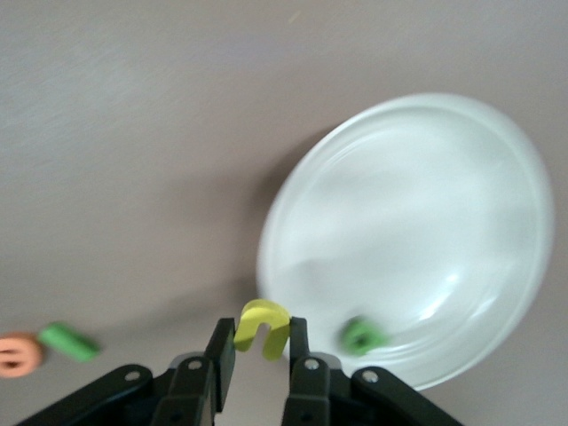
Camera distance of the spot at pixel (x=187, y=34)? Estimated at 190 mm.
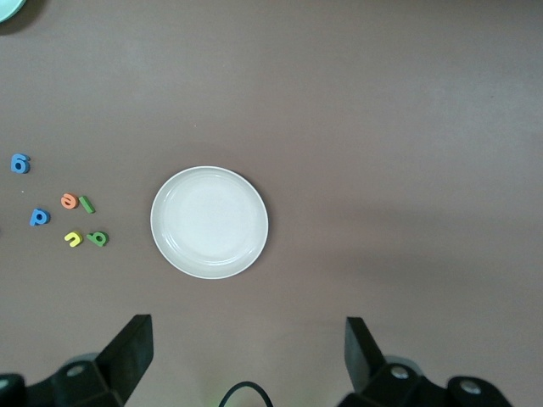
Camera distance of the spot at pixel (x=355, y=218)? Estimated at 572 mm.
